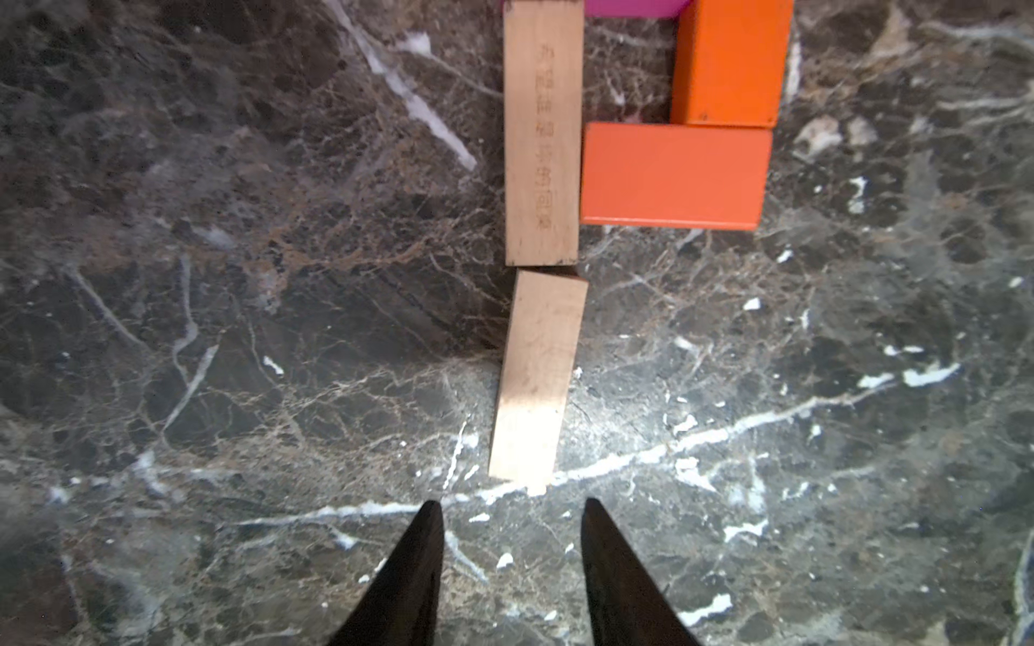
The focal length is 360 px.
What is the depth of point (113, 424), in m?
0.152
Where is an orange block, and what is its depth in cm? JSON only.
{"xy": [662, 176], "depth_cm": 11.9}
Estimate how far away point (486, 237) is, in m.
0.137
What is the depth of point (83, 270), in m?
0.140
